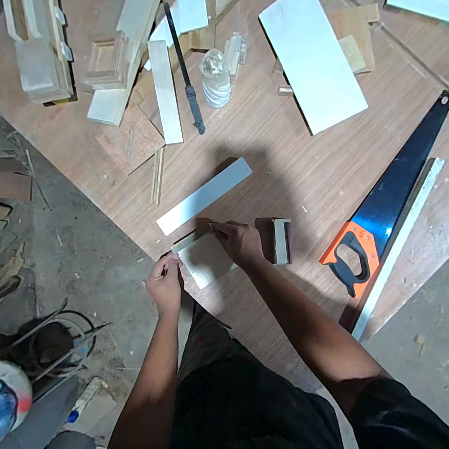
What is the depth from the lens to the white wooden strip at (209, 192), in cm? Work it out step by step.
Edges: (161, 229), (247, 164)
True size across the line of sight: about 26.3 cm
Size in the image = sqrt((247 - 161)^2 + (229 - 164)^2) = 108 px
Focal length: about 210 px
Distance = focal length * true size / size in the image = 210 * 26.3 / 108 = 51.1 cm
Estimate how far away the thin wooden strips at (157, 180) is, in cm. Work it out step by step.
Edges: (160, 148), (155, 206)
True size across the line of sight: about 14.2 cm
Size in the image = sqrt((160 - 155)^2 + (206 - 148)^2) = 58 px
Distance = focal length * true size / size in the image = 210 * 14.2 / 58 = 51.4 cm
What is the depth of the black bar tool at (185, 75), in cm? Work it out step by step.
Edges: (165, 2), (201, 134)
True size across the line of sight: about 33.2 cm
Size in the image = sqrt((201 - 165)^2 + (134 - 2)^2) = 137 px
Distance = focal length * true size / size in the image = 210 * 33.2 / 137 = 50.9 cm
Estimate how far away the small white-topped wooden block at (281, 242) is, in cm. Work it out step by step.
Edges: (281, 218), (282, 265)
True size across the line of sight: about 11.0 cm
Size in the image = sqrt((282 - 281)^2 + (265 - 218)^2) = 47 px
Distance = focal length * true size / size in the image = 210 * 11.0 / 47 = 49.1 cm
